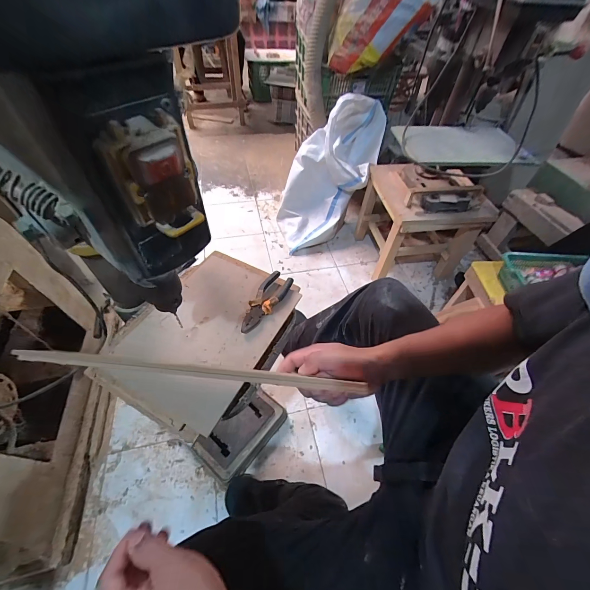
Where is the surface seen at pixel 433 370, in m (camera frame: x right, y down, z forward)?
(0.201, 0.110, 0.406)

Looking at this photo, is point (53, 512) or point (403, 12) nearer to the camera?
point (53, 512)

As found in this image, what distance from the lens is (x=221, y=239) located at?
1409 millimetres

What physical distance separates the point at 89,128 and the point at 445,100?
1.624m

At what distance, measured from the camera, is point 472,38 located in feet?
2.428

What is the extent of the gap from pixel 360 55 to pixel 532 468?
1.441 meters

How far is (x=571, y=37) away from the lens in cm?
113.2

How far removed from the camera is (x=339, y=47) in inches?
44.68

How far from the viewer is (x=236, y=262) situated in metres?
0.589

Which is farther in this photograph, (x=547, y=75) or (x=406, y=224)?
(x=547, y=75)

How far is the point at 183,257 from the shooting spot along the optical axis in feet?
0.768

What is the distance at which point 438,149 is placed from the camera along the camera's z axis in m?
0.811

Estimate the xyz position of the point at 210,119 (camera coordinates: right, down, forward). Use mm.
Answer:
(-740, -1541, 2450)

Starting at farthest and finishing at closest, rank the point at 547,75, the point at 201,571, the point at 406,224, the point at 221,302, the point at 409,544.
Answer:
1. the point at 547,75
2. the point at 406,224
3. the point at 221,302
4. the point at 409,544
5. the point at 201,571

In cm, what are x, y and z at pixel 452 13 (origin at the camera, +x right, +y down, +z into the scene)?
(43.0, -76.9, 76.3)

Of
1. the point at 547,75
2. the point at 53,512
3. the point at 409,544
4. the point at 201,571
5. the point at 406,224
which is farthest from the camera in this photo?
the point at 547,75

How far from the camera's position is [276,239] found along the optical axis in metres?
1.429

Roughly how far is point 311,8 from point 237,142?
1.139 meters

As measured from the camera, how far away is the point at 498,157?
0.774 metres

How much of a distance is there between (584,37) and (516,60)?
990mm

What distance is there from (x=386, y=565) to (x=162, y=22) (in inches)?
21.58

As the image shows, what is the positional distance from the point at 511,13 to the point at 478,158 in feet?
0.952

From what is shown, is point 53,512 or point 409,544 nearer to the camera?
point 409,544
